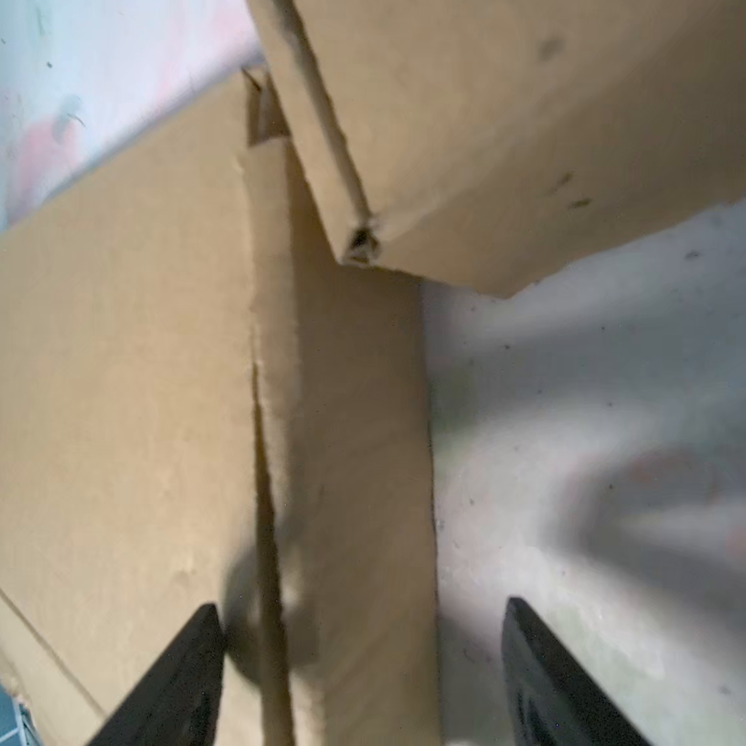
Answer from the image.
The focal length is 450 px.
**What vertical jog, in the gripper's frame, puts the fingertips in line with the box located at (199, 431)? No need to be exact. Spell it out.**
three centimetres up

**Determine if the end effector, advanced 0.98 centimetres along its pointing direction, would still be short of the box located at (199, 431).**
yes

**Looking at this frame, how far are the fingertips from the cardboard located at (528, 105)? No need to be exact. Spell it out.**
nine centimetres

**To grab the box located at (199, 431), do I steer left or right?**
left

